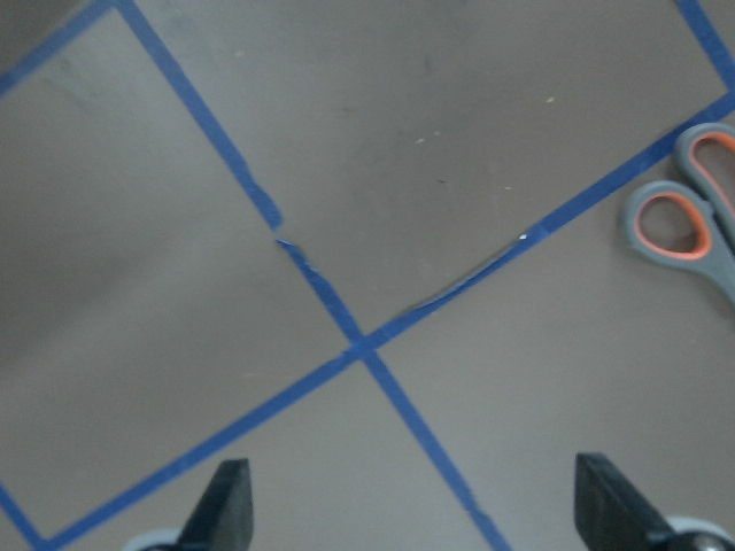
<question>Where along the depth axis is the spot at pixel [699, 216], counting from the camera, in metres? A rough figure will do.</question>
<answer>The depth is 0.27m.</answer>
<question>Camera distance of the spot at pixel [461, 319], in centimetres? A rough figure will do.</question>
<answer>I'd say 30cm.</answer>
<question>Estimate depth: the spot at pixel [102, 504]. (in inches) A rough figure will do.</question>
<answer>The camera is 13in from the spot at pixel [102, 504].</answer>
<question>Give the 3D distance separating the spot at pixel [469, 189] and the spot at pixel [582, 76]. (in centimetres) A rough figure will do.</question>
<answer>I'd say 8cm.</answer>
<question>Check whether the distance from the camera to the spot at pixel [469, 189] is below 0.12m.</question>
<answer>no</answer>
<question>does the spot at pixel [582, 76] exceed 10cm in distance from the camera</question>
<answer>yes</answer>
